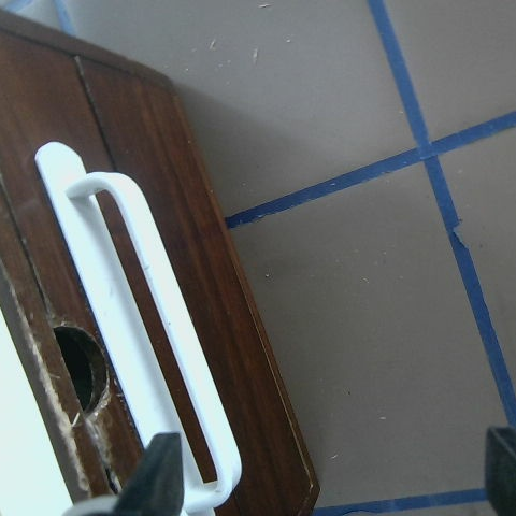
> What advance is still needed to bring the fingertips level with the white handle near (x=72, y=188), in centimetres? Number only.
8
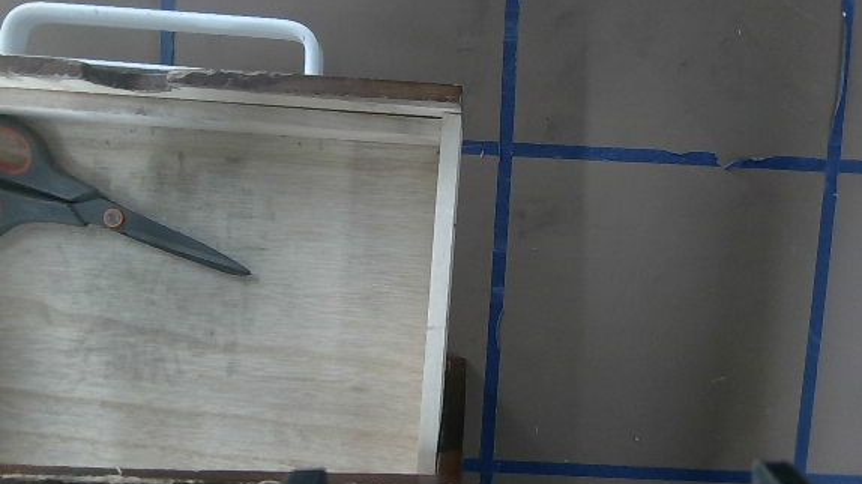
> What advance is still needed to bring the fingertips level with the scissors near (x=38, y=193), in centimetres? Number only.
23
